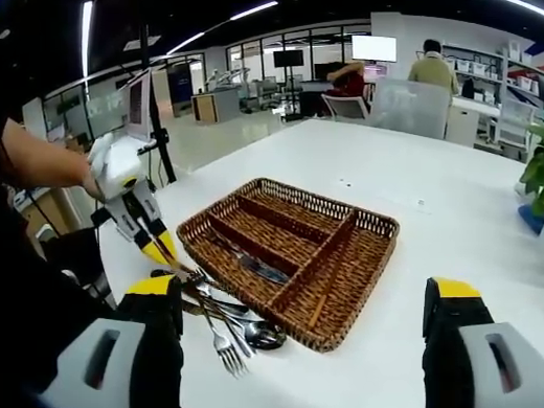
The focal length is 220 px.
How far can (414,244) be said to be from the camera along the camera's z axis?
1.194 ft

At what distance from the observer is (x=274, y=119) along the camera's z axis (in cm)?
457.0

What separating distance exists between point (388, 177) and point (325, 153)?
0.27 m

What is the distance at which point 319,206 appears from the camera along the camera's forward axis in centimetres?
46.6

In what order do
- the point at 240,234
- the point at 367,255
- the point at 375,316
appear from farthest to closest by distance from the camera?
the point at 240,234, the point at 367,255, the point at 375,316

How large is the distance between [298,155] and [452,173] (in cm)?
58.2

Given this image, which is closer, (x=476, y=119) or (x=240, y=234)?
(x=240, y=234)

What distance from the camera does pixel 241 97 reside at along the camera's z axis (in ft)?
17.18

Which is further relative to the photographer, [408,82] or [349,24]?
[349,24]

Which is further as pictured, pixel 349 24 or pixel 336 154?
pixel 349 24

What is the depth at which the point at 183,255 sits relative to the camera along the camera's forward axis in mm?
423

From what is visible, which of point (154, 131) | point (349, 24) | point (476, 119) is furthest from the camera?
point (349, 24)

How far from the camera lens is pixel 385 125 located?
1049mm

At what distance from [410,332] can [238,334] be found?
0.24 m

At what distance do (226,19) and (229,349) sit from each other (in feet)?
18.79

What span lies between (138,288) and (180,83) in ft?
22.24

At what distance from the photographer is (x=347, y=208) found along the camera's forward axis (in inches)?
16.44

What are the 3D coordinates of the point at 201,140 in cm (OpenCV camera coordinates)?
(-134.9, -115.0, 387.9)

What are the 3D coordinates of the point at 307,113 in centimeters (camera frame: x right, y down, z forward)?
(72.3, -193.2, 439.5)

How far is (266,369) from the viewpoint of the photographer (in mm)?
224

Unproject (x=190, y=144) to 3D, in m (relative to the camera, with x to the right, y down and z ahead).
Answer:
(-1.491, -1.028, 3.713)

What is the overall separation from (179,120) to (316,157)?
6311 mm

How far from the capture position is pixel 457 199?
0.45 metres
